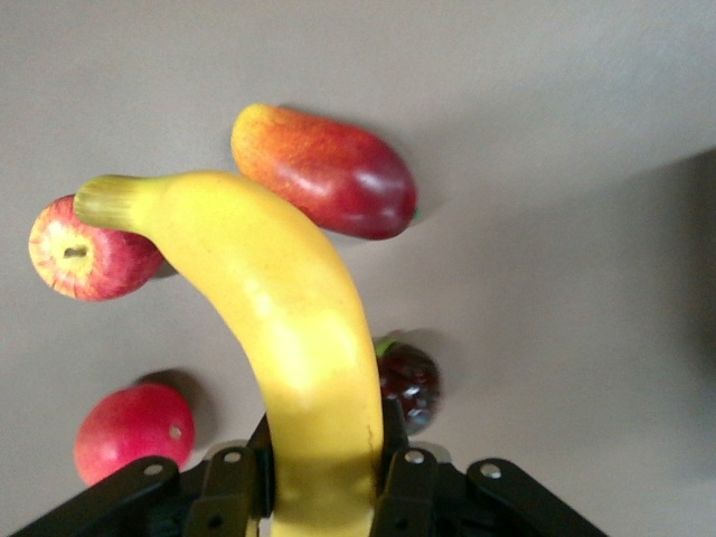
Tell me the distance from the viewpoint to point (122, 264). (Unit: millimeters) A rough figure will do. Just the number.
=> 262
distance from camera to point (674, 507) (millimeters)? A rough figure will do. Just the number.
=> 348
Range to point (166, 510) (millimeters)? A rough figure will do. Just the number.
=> 104
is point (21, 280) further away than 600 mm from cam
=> Nope.
